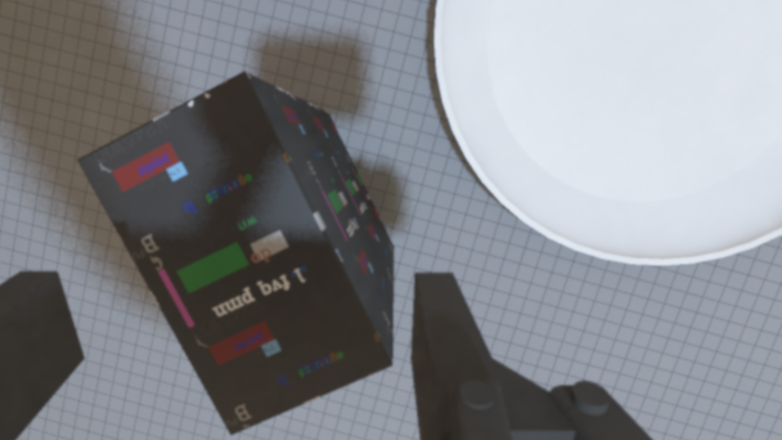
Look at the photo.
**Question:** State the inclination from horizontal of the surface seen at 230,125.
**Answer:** 0 deg

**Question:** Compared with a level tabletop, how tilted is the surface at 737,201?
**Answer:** 24 deg

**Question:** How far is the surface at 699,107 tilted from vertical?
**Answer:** 90 deg

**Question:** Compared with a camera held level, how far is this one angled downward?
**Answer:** 81 deg

